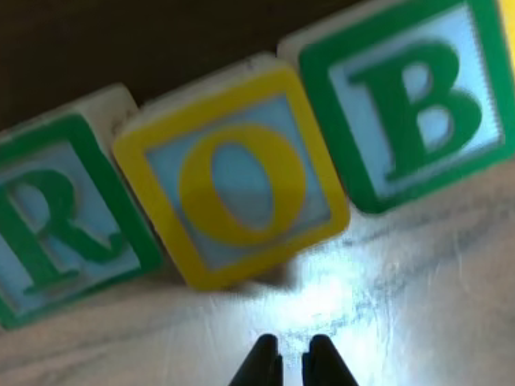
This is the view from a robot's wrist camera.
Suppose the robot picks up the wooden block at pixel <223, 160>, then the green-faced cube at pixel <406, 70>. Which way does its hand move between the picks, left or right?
right
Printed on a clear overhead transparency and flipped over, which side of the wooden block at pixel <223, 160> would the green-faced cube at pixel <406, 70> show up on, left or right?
left
